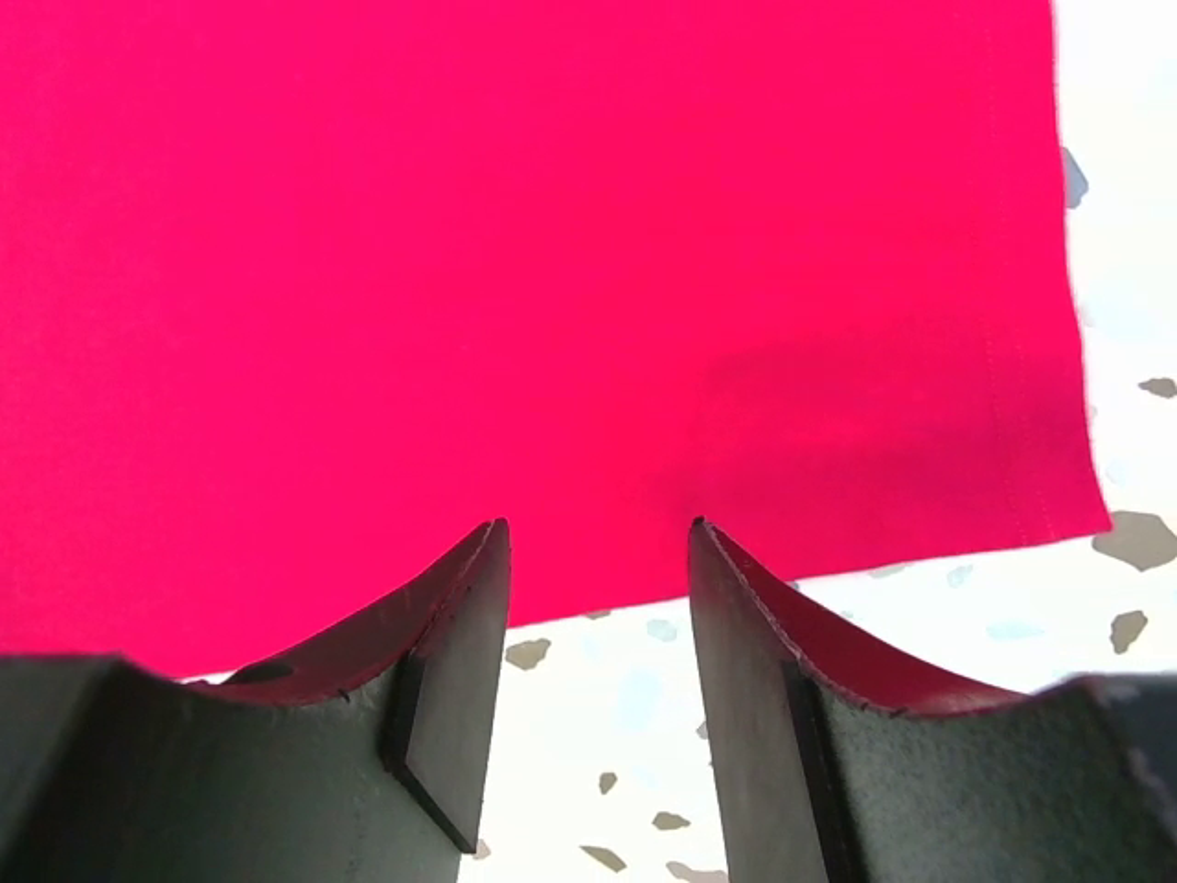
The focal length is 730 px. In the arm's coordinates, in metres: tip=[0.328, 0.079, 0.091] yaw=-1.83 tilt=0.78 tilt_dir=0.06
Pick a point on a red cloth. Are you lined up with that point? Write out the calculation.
Red cloth: pixel (370, 276)
Going straight down, the gripper lands at: (675, 475)
Error right in the picture: about -0.103 m
Error up in the picture: about 0.063 m
Picture right, in the arm's axes = (cos(yaw), sin(yaw)) = (cos(-1.83), sin(-1.83)) = (-0.256, -0.967)
Picture up, in the arm's axes = (-sin(yaw), cos(yaw)) = (0.967, -0.256)
Move = error right * picture right + error up * picture up = -0.103 * (-0.256, -0.967) + 0.063 * (0.967, -0.256) = (0.087, 0.083) m
New position = tip + move = (0.328, 0.079) + (0.087, 0.083) = (0.415, 0.162) m
Length of the move = sqrt(0.087^2 + 0.083^2) = 0.120 m
Lined up (within 0.02 m)? 0.120 >= 0.02, so no
